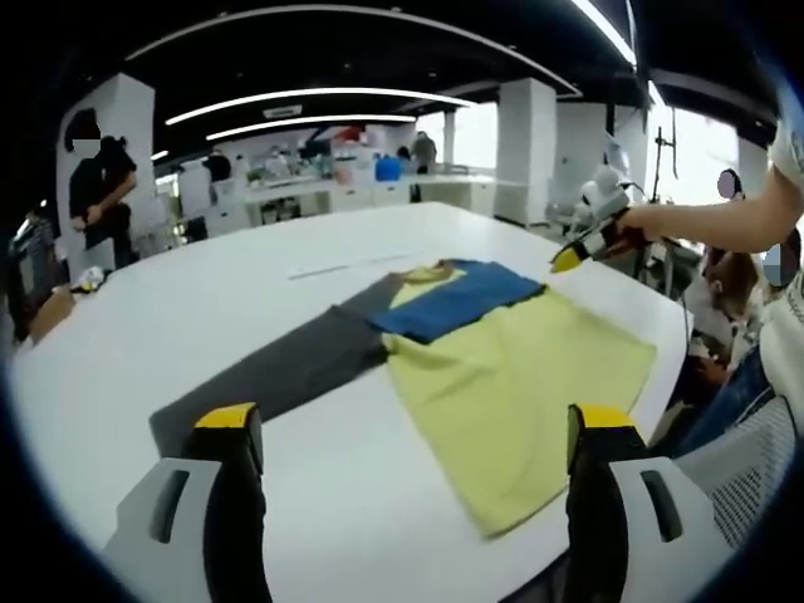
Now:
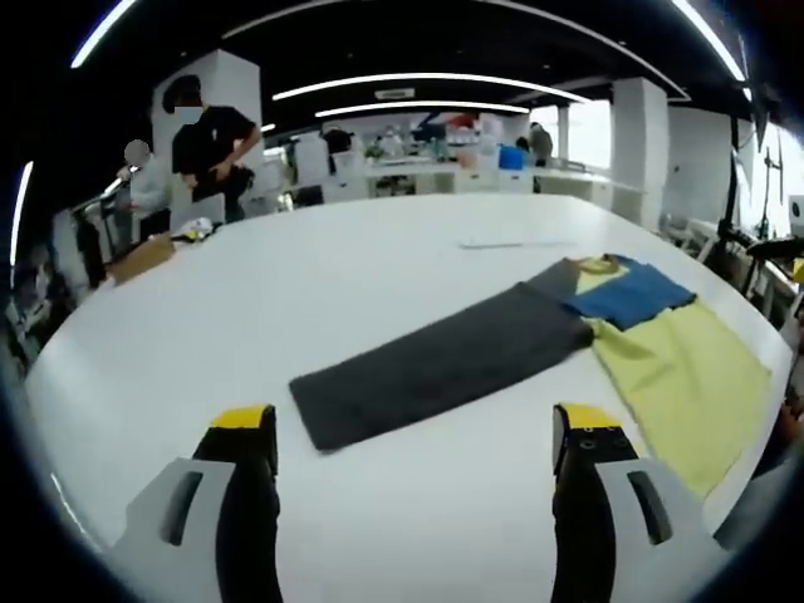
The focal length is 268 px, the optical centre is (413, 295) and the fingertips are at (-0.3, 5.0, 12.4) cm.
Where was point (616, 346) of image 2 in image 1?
[414, 359]
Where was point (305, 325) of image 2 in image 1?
[163, 368]
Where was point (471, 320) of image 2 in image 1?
[275, 349]
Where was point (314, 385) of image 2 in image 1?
[165, 418]
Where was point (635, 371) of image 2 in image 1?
[433, 382]
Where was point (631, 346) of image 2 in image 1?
[430, 357]
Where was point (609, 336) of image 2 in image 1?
[406, 350]
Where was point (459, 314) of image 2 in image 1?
[271, 344]
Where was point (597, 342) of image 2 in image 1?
[392, 358]
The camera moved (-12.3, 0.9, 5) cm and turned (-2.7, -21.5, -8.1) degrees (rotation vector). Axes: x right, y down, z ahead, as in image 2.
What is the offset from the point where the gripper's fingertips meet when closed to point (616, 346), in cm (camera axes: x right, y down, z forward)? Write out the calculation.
In image 1: (414, 359)
Lens distortion: too large to triangulate
Depth by eye ≈ 22.6 cm
Right of the camera ≈ 22.1 cm
Down from the camera ≈ 5.5 cm
From the fingertips = (right, down, depth) - fingertips = (22.1, 5.5, 22.6) - (-0.3, 5.0, 12.4) = (22.4, 0.5, 10.2) cm
If I closed now, would that point be between the fingertips? no
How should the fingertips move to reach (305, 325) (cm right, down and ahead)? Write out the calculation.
In image 1: (163, 368)
Lens distortion: too large to triangulate
Depth by eye ≈ 31.3 cm
Right of the camera ≈ -13.4 cm
Down from the camera ≈ 3.8 cm
From the fingertips = (right, down, depth) - fingertips = (-13.4, 3.8, 31.3) - (-0.3, 5.0, 12.4) = (-13.1, -1.2, 18.9) cm
If I closed now, would that point be between the fingertips? no
